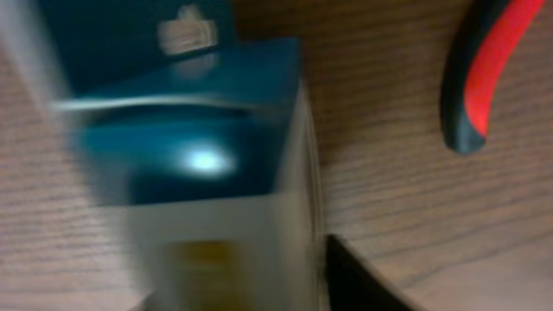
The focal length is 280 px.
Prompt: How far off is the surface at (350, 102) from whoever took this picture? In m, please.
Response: About 0.102 m.

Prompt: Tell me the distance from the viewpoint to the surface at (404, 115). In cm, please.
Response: About 10.4 cm.

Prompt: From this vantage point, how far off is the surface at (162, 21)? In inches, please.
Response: About 3.5 in.

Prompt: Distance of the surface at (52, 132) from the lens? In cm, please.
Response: About 10.4 cm.

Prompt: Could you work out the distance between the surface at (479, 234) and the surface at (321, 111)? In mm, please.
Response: About 98 mm.

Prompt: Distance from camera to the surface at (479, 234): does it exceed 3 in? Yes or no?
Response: Yes.

